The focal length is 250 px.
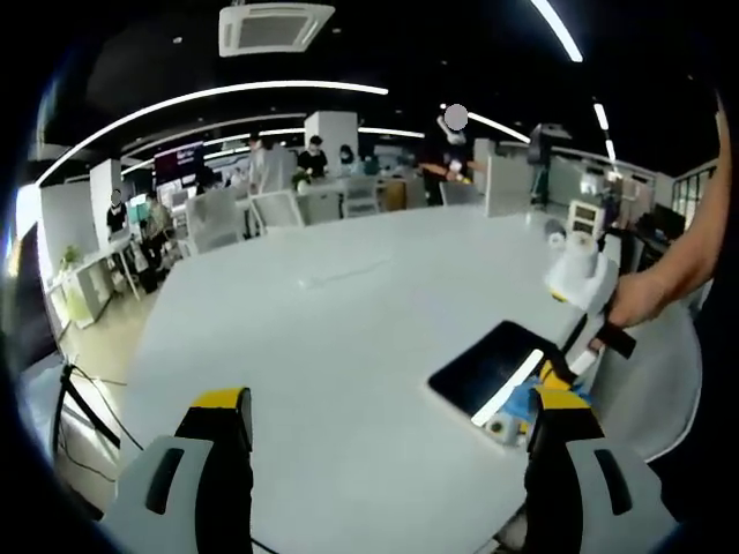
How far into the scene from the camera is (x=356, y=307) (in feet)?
1.621

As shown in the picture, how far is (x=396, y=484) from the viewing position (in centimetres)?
18.8

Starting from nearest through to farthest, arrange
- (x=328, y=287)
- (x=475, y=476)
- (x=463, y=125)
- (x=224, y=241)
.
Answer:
(x=475, y=476)
(x=328, y=287)
(x=463, y=125)
(x=224, y=241)

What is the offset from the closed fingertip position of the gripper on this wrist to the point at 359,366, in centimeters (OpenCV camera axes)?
(-3.1, 7.5, 22.4)

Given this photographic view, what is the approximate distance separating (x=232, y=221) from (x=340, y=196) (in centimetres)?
153.6

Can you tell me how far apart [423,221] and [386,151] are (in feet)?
16.132

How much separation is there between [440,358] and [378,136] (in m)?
5.930

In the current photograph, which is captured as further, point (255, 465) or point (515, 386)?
point (515, 386)

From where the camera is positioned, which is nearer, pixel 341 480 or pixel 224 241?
pixel 341 480

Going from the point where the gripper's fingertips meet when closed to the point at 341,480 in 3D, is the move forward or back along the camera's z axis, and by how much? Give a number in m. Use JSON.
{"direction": "forward", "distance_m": 0.066}

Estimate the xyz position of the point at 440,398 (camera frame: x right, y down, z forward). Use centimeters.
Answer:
(7.4, 15.0, 28.5)

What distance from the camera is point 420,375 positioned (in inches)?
12.99

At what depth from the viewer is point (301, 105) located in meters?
4.205

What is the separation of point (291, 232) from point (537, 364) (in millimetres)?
1052

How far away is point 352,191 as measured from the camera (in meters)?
3.253

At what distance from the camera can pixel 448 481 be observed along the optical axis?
18.5cm

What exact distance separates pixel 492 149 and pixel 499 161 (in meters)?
5.421

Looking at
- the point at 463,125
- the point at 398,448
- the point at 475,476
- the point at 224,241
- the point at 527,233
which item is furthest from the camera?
the point at 224,241

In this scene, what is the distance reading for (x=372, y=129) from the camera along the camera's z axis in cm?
506.3

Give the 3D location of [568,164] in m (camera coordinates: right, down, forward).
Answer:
(4.803, -3.038, 4.423)

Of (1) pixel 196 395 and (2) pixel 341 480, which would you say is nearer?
(2) pixel 341 480

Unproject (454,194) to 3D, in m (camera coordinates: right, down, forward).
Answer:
(0.526, -0.643, 1.668)

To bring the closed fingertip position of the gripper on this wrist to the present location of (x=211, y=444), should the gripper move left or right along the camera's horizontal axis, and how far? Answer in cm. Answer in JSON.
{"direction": "left", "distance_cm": 5.7}

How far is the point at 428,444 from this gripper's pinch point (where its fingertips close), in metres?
0.179

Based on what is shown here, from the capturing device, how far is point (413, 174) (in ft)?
17.141

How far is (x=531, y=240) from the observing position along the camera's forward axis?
0.916 metres

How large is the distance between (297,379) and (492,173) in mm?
1305
